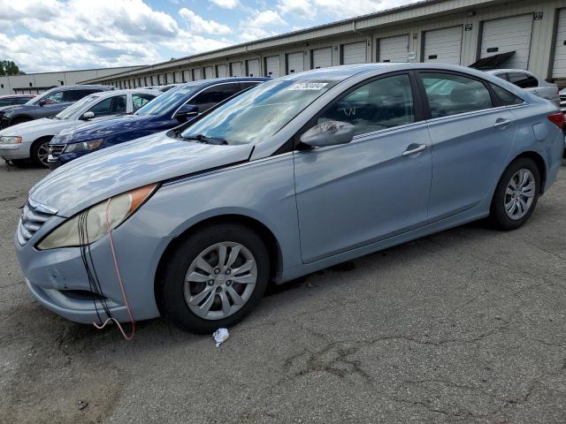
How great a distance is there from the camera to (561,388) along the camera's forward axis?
7.25ft

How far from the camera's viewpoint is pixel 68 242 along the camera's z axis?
2498 mm

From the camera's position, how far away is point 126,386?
7.88ft

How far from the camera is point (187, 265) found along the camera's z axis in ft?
8.57

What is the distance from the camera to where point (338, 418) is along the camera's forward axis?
2.09 m

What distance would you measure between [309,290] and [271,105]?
144 cm

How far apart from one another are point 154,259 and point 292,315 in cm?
103

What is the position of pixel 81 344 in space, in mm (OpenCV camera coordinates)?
(-1249, 821, 2807)

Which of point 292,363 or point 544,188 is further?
point 544,188

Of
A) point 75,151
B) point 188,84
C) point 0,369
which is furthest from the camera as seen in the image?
point 188,84

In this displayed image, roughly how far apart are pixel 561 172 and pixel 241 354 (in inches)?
262

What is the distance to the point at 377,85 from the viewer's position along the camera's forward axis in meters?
3.45

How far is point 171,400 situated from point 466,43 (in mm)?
16915

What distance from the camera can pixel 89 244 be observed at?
96.7 inches

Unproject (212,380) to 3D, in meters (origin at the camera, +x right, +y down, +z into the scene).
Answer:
(-0.37, 0.90, 2.41)

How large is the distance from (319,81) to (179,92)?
4.75 metres

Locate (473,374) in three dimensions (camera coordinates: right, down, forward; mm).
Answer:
(988, 846, 2344)

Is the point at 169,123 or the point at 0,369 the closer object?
the point at 0,369

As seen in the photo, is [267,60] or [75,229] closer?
[75,229]

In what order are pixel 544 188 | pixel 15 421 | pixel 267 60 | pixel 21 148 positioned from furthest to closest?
pixel 267 60 → pixel 21 148 → pixel 544 188 → pixel 15 421

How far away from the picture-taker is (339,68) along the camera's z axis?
376 centimetres

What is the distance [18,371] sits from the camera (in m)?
2.54

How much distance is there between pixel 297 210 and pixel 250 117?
0.94 meters
